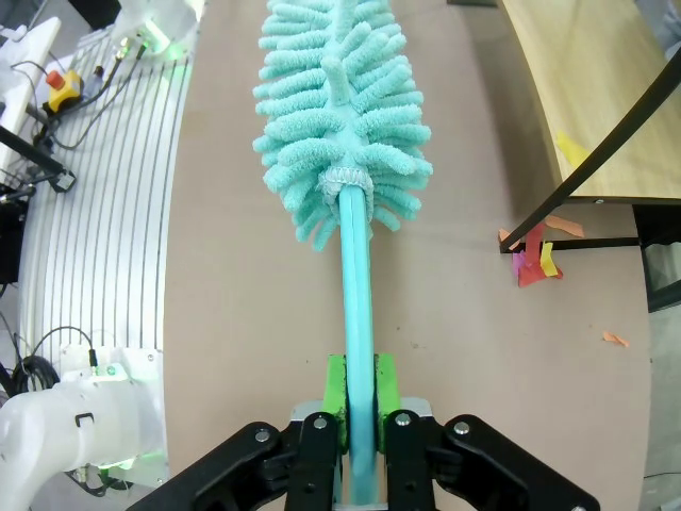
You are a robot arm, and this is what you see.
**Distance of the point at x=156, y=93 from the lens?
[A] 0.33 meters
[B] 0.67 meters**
B

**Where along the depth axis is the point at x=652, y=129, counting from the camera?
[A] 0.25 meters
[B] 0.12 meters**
A

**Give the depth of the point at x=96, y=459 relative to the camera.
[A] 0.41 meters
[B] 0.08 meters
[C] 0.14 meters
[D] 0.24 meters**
A

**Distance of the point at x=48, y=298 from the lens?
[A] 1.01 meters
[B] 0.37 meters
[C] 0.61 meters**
C

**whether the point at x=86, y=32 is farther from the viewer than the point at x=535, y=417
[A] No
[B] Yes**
B

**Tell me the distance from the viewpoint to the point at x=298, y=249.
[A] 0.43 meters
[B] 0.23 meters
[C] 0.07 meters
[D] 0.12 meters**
A

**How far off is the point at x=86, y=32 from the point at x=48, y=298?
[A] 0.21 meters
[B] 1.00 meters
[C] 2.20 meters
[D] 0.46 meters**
C

